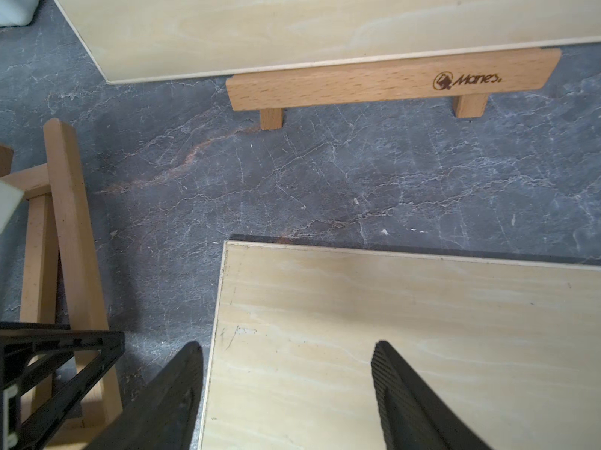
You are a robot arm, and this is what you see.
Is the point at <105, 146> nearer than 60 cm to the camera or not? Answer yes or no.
Yes
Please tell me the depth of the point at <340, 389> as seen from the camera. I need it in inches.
7.0
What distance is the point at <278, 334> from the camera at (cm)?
19.0
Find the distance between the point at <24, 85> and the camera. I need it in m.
0.304
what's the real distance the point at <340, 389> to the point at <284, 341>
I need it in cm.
4.8
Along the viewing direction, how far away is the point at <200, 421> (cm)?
18.4
